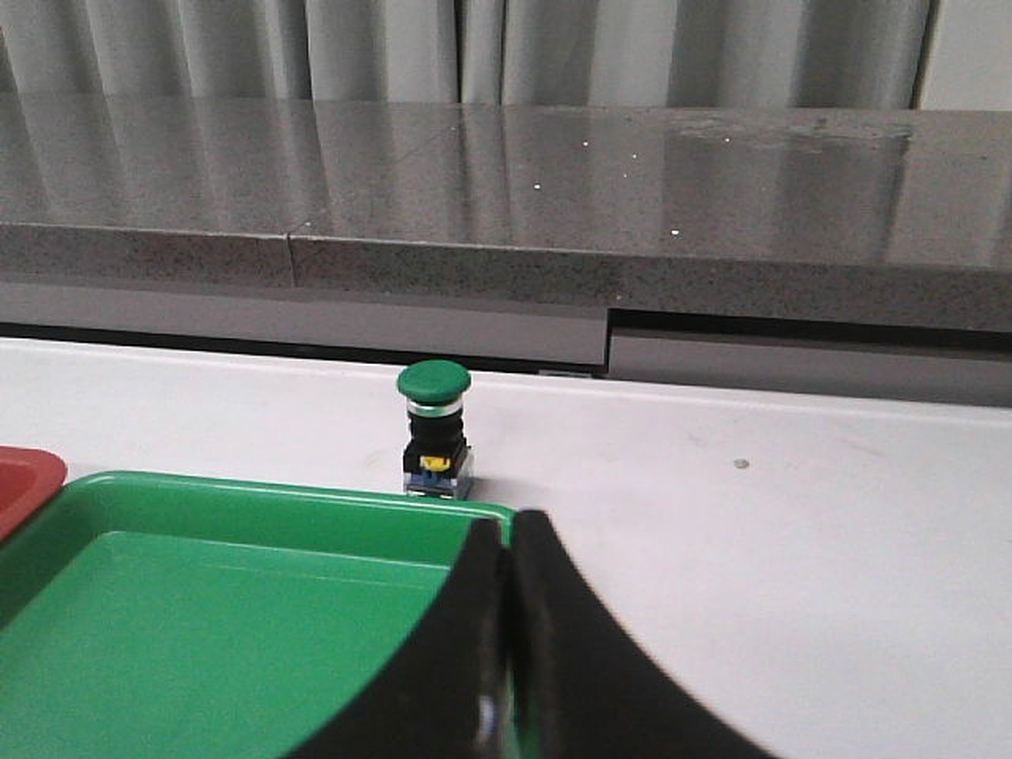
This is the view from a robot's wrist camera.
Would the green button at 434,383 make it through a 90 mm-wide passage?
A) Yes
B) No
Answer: A)
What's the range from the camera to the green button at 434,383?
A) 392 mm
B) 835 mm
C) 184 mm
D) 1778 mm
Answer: A)
